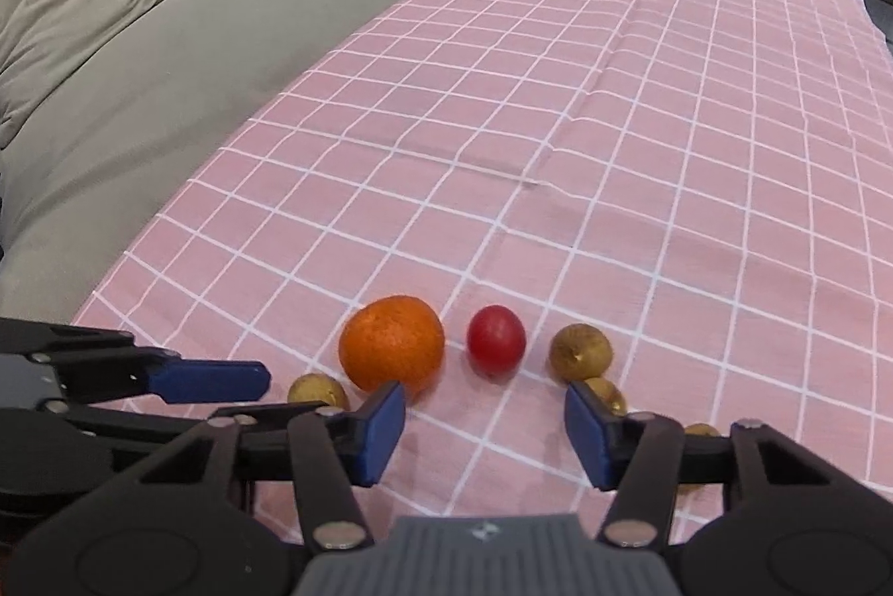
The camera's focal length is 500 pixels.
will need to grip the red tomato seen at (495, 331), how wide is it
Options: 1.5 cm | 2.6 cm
2.6 cm
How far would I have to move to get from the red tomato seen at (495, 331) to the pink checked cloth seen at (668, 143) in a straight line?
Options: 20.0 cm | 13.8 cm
20.0 cm
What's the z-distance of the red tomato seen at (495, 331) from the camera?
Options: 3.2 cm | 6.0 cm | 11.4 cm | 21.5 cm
21.5 cm
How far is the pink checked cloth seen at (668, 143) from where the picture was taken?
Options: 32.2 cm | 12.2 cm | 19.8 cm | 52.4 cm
32.2 cm
